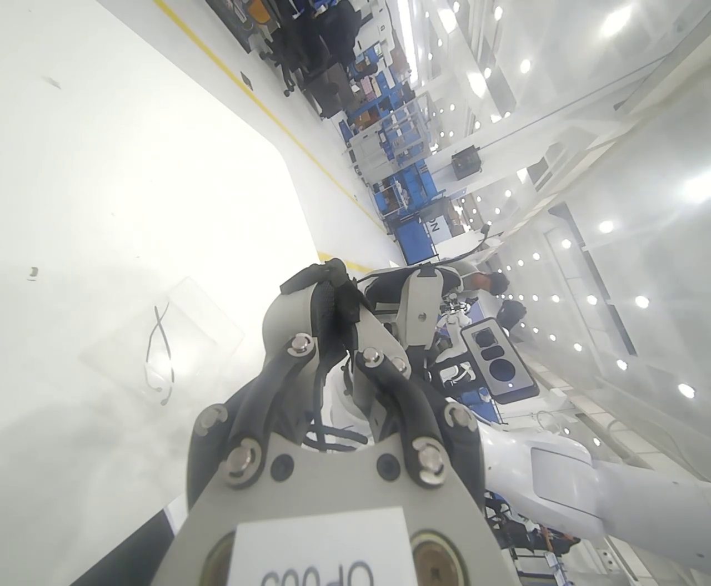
quick q: the surface at (485, 207) under 8800 mm from the cam? Write 1 for yes and 0 for no.
Answer: 1
Assess if the surface at (208, 157) is at a larger distance from the camera than the surface at (384, 521). Write 1 for yes and 0 for no.
Answer: 1
what is distance of the surface at (78, 89) to the camera
(Unit: millimetres) Leave out the unit.
Answer: 262
